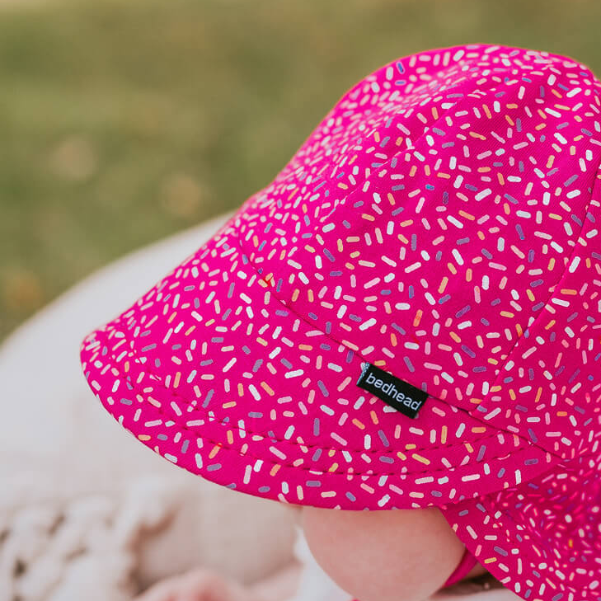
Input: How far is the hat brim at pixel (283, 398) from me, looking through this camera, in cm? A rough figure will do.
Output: 54 cm
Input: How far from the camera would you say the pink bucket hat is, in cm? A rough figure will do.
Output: 53 cm
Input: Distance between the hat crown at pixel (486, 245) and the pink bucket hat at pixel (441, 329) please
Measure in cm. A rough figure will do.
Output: 4 cm
